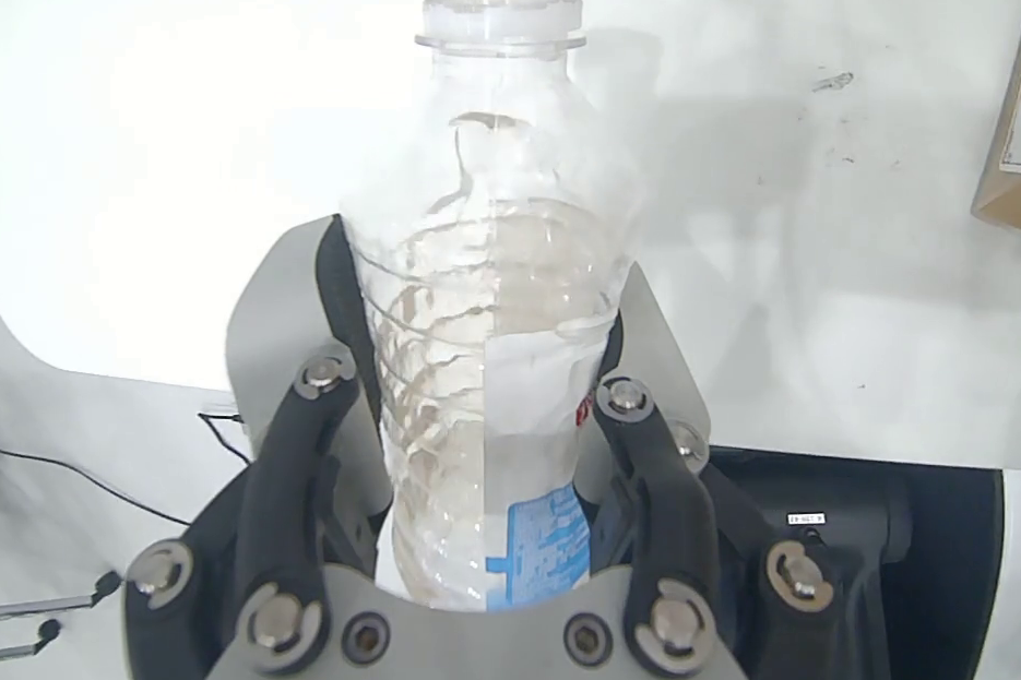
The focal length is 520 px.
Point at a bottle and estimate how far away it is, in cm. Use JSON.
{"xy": [488, 243], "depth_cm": 8.5}
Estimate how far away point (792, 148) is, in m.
0.183
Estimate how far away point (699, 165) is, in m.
0.192
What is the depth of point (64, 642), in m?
1.498
